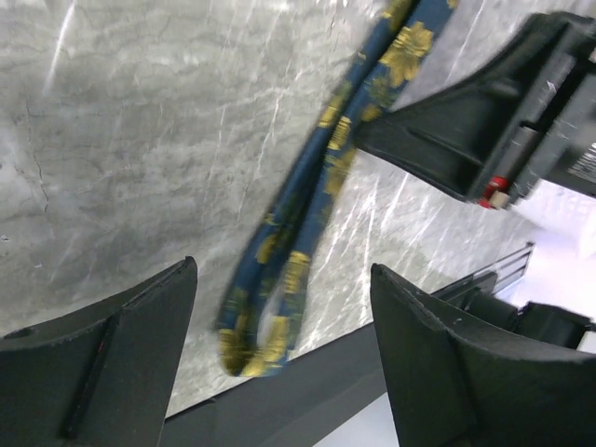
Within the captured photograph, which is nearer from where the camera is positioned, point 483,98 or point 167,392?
point 167,392

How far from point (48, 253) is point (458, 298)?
0.48m

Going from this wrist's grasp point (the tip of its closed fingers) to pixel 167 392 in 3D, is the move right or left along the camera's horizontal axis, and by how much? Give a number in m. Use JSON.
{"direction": "left", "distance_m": 0.037}

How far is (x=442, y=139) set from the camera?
215 millimetres

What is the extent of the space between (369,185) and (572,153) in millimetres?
131

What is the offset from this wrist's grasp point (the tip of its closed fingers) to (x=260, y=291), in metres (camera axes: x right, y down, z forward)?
(-0.017, 0.023, 0.075)

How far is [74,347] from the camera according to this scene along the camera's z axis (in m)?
0.07

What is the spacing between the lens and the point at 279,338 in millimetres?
209

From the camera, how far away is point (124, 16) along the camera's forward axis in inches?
5.56

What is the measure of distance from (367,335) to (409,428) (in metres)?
0.27

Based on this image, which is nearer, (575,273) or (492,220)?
(492,220)

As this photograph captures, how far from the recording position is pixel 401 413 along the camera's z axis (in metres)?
0.10

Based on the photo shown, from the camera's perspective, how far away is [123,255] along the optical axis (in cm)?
17.3

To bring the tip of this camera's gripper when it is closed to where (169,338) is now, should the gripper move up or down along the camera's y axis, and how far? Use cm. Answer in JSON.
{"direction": "down", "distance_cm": 2.0}

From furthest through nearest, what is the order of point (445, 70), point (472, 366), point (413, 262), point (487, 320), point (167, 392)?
point (487, 320) → point (413, 262) → point (445, 70) → point (167, 392) → point (472, 366)

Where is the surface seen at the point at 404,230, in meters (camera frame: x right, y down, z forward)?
(0.102, 0.004, 0.346)

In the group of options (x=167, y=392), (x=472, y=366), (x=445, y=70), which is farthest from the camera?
(x=445, y=70)

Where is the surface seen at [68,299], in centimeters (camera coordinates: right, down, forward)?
(-10.3, 3.3, 16.3)

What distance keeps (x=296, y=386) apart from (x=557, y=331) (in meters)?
0.32

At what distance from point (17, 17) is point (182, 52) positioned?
5.8 centimetres

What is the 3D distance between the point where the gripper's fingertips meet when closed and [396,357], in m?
0.06

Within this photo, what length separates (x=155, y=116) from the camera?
0.532ft

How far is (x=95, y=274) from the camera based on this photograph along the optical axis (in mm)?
167

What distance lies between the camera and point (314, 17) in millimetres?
200

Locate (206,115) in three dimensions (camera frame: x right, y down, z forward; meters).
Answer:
(-0.044, -0.054, 0.178)

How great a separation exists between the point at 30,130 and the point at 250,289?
13.7 centimetres

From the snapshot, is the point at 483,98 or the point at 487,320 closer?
the point at 483,98
